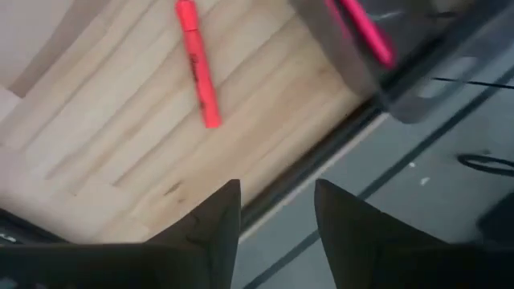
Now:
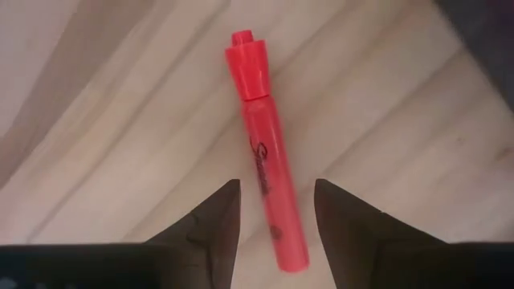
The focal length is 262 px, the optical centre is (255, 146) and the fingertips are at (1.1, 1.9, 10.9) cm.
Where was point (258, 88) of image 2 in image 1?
[192, 25]
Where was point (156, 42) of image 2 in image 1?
out of view
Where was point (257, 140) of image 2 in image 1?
[192, 53]
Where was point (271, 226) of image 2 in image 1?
[200, 101]
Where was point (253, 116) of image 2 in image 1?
[189, 40]
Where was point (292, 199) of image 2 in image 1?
[212, 89]
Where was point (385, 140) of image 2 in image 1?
[260, 60]
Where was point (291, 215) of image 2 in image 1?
[210, 95]
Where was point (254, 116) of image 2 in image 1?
[190, 40]
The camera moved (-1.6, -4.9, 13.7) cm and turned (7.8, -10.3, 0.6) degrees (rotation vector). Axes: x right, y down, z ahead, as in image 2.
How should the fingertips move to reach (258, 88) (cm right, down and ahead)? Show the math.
Same point in image 1: (192, 25)
Lens distortion: small
Without the rotation = (192, 25) rotated by (-7.8, 10.3, -0.6) degrees = (241, 69)
Shift in y = 69 - 88 = -19 px
Pixels from centre = 69 - 146 = -77 px
Depth = (focal length · move down - pixels from centre · move ahead) / shift = (262 · (-4.9) - (-77) · 13.7) / (-19) = (-1283.8 - (-1054.9)) / (-19) = -228.9 / (-19) = 12.0 cm
Right of the camera = (x - centre x) · depth / focal length = (258 - 255) · 12.0 / 262 = 0.1 cm
Down from the camera = (y - centre y) · depth / focal length = (88 - 146) · 12.0 / 262 = -2.7 cm
From the fingertips = (right, down, depth) - fingertips = (0.1, -2.7, 12.0) - (1.1, 1.9, 10.9) = (-1.0, -4.6, 1.1) cm
Between the fingers? no
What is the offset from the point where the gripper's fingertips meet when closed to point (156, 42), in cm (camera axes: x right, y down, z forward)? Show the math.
Same point in image 1: out of view, so can't triangulate
Estimated depth ≈ 12.0 cm
Right of the camera = (x - centre x) · depth / focal length = (156 - 255) · 12.0 / 262 = -4.5 cm
Down from the camera = (y - centre y) · depth / focal length = (42 - 146) · 12.0 / 262 = -4.8 cm
From the fingertips = (right, down, depth) - fingertips = (-4.5, -4.8, 12.0) - (1.1, 1.9, 10.9) = (-5.6, -6.7, 1.1) cm
Between the fingers? no
